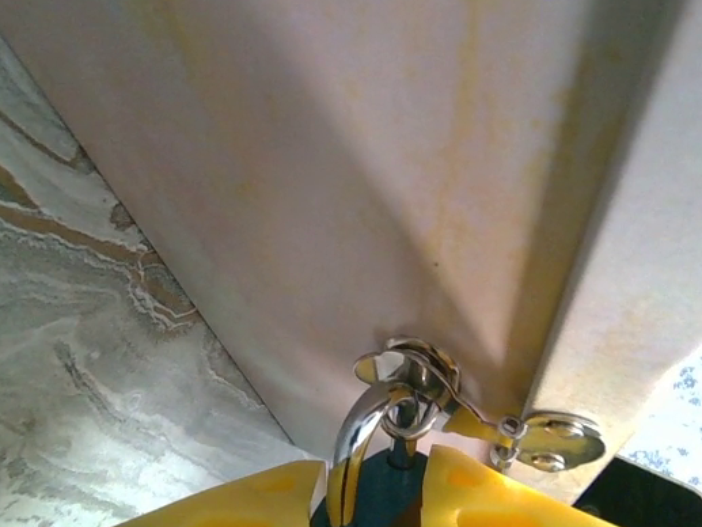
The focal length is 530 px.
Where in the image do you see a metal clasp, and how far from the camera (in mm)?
(551,439), 71 mm

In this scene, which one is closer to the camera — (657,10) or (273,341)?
(657,10)

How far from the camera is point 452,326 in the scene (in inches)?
2.71

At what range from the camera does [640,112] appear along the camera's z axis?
3.7 cm

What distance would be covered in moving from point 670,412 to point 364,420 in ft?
2.31

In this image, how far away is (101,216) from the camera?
0.09 meters

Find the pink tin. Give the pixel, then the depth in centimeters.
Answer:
(389,162), 5.3 centimeters

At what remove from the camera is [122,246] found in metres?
0.09

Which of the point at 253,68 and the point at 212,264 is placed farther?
the point at 212,264

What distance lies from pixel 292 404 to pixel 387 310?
0.07m

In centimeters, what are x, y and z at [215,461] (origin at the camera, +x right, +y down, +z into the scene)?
(-3.7, 5.4, 14.3)

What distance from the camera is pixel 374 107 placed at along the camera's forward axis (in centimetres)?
4.8

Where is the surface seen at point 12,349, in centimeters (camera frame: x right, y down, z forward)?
(-5.1, 1.3, 8.0)

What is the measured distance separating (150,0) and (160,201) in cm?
3.4

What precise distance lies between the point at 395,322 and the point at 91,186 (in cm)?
5.3

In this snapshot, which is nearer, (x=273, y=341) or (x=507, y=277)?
(x=507, y=277)

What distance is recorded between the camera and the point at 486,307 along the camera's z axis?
0.205 feet

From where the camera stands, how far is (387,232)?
0.201ft

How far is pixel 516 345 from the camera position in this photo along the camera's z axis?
0.07 m
